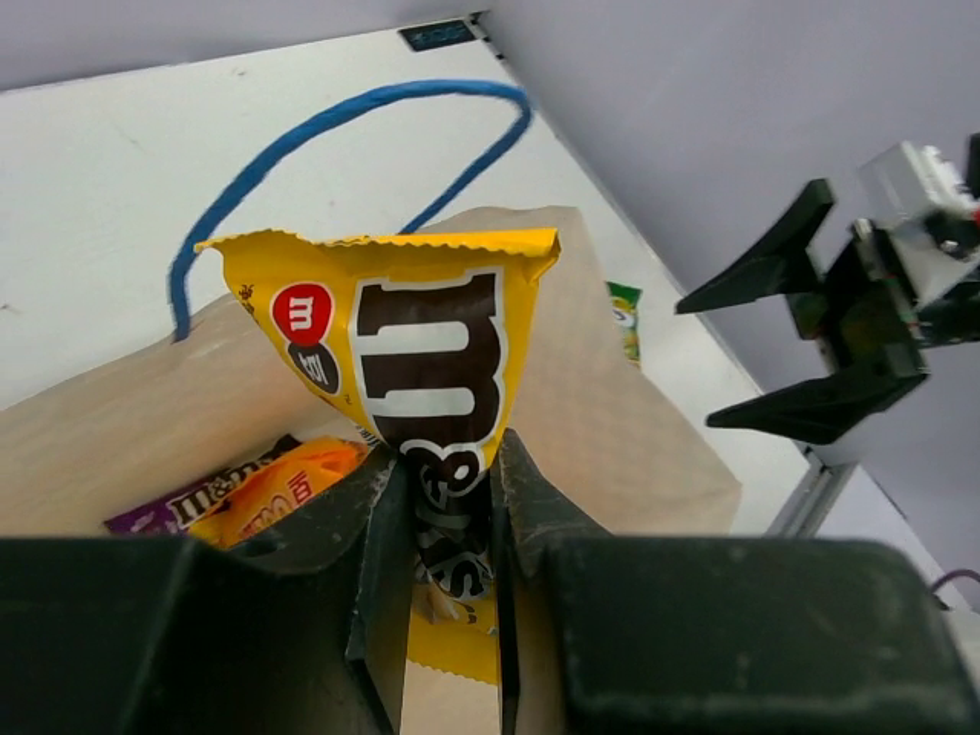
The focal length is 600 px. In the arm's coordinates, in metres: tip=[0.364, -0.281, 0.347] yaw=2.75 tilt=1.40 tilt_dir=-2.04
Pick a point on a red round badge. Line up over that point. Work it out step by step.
Red round badge: at (302, 314)
Where the gripper would land: (456, 441)
Offset right in the picture ≈ -0.043 m
Offset up in the picture ≈ 0.013 m
Picture right, in the arm's axes = (cos(yaw), sin(yaw)) = (cos(2.75), sin(2.75)) = (-0.924, 0.382)
Picture up, in the arm's axes = (-sin(yaw), cos(yaw)) = (-0.382, -0.924)
Move = offset right × picture right + offset up × picture up = -0.043 × (-0.924, 0.382) + 0.013 × (-0.382, -0.924) = (0.035, -0.028) m
Target = tip + move = (0.364, -0.281) + (0.035, -0.028) = (0.399, -0.309) m
Length of the move = √(0.035² + (-0.028)²) = 0.045 m
Lined up already (within 0.02 m)? 0.045 ≥ 0.02, so no
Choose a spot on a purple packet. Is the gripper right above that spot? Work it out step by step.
Purple packet: at (170, 510)
Where the gripper would land: (456, 441)
Offset right in the picture ≈ -0.070 m
Offset up in the picture ≈ 0.046 m (measured parallel to the ground, though from here the point appears below the landing spot)
Picture right, in the arm's axes = (cos(yaw), sin(yaw)) = (cos(2.75), sin(2.75)) = (-0.924, 0.382)
Picture up, in the arm's axes = (-sin(yaw), cos(yaw)) = (-0.382, -0.924)
Move = offset right × picture right + offset up × picture up = -0.070 × (-0.924, 0.382) + 0.046 × (-0.382, -0.924) = (0.047, -0.069) m
Target = tip + move = (0.364, -0.281) + (0.047, -0.069) = (0.411, -0.350) m
Length of the move = √(0.047² + (-0.069)²) = 0.083 m
Lined up (within 0.02 m)? 0.083 ≥ 0.02, so no
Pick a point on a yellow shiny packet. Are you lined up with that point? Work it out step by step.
Yellow shiny packet: at (421, 369)
Where the gripper would land: (456, 441)
Offset right in the picture ≈ -0.020 m
Offset up in the picture ≈ 0.001 m
Picture right, in the arm's axes = (cos(yaw), sin(yaw)) = (cos(2.75), sin(2.75)) = (-0.924, 0.382)
Picture up, in the arm's axes = (-sin(yaw), cos(yaw)) = (-0.382, -0.924)
Move = offset right × picture right + offset up × picture up = -0.020 × (-0.924, 0.382) + 0.001 × (-0.382, -0.924) = (0.018, -0.009) m
Target = tip + move = (0.364, -0.281) + (0.018, -0.009) = (0.382, -0.290) m
Length of the move = √(0.018² + (-0.009)²) = 0.02012 m
Lined up (within 0.02 m)? 0.02012 ≥ 0.02, so no
